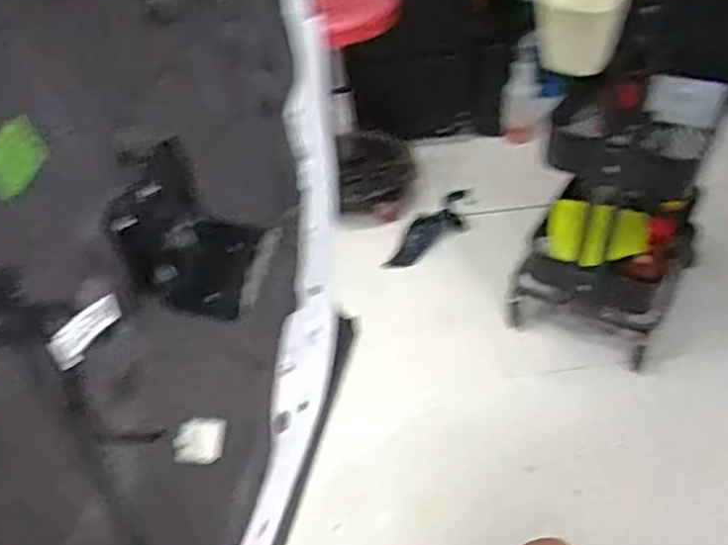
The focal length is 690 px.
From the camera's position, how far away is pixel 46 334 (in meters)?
0.413

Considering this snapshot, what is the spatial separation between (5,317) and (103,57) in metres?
0.185

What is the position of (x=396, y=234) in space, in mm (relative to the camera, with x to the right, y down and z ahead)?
(91, -90, 1855)

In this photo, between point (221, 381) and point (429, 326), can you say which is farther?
point (429, 326)

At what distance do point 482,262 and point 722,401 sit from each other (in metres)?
0.652

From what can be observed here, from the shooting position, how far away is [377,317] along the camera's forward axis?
1585mm

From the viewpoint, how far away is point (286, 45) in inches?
28.30

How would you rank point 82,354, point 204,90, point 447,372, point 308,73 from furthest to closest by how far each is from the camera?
1. point 447,372
2. point 308,73
3. point 204,90
4. point 82,354

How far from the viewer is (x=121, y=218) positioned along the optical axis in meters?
0.484

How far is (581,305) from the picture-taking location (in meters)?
1.529

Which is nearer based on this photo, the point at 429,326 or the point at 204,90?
the point at 204,90

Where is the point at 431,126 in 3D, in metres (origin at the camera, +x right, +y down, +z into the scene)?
(0.224, -0.458, 2.308)

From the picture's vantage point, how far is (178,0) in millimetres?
551

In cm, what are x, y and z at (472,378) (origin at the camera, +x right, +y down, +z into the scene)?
(24.8, 24.3, 152.7)

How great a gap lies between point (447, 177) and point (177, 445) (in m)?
1.618

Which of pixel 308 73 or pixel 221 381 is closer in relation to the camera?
pixel 221 381

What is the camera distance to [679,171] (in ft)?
5.221

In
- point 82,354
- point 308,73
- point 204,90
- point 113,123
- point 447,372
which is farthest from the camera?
point 447,372

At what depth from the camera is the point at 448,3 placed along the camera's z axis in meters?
2.127

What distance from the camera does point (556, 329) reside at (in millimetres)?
1577

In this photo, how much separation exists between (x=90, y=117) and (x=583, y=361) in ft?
4.288

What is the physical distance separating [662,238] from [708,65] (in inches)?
17.28

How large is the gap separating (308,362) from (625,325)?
92.1cm
